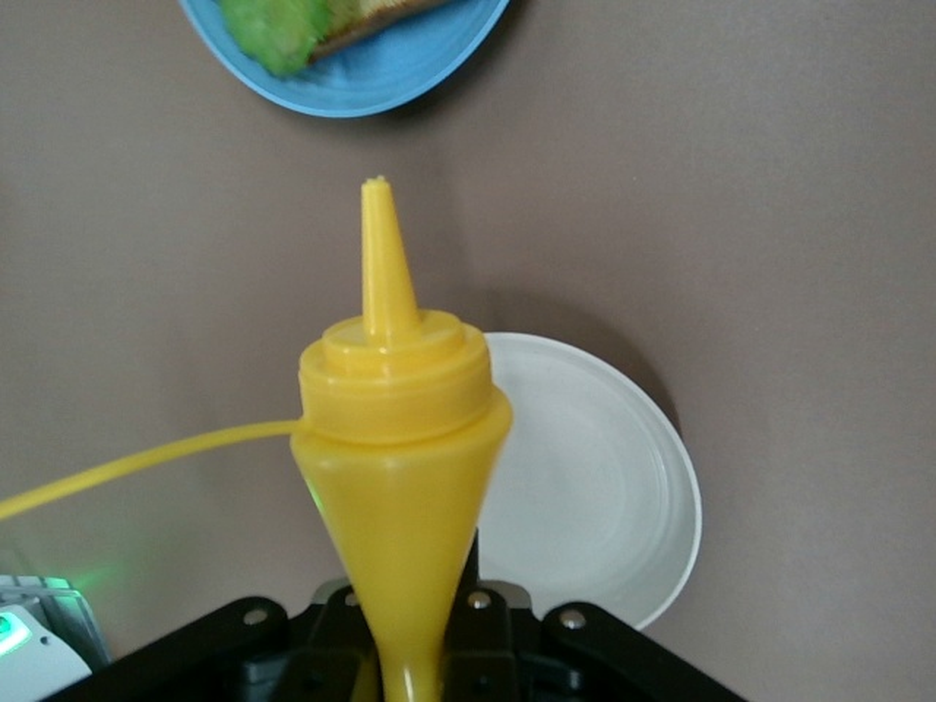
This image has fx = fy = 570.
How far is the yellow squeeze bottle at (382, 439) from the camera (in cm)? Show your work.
Actual span ≈ 3.7 cm
Opposite edges: (301, 418), (491, 467)
Apparent span = √((491 - 301)² + (467 - 418)²) = 196 px
Distance from the camera = focal length × actual span / apparent span = 570 × 3.7 / 196 = 10.8 cm
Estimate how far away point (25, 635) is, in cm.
53.1
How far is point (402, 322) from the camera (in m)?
0.11
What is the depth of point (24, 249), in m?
0.43
